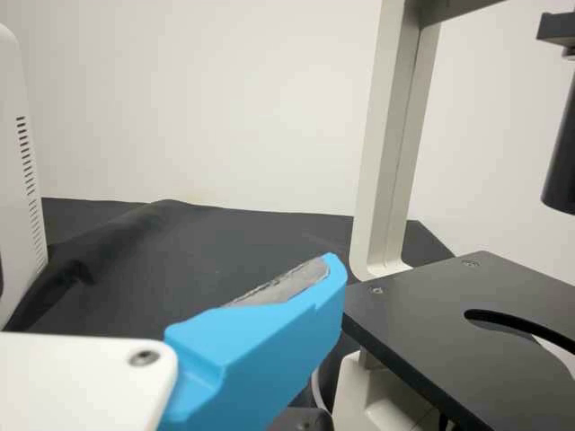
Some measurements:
**Camera distance of the spot at (x=204, y=26)?**
About 1.066 metres.

**Which one's further back, the spot at (x=460, y=266) or the spot at (x=87, y=100)?**
The spot at (x=87, y=100) sits farther back.

**Depth estimate for the spot at (x=333, y=157), please.**
Its depth is about 1.153 metres.

**How far away from the viewer does the spot at (x=180, y=136) sit?**
The camera is 1.164 metres from the spot at (x=180, y=136).

